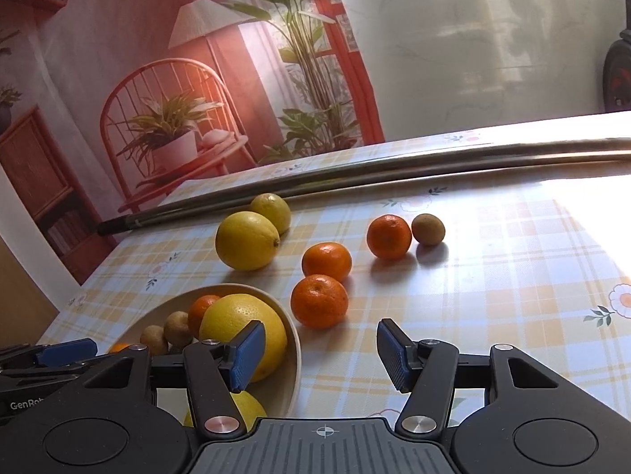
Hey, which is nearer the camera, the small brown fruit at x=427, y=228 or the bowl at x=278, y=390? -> The bowl.
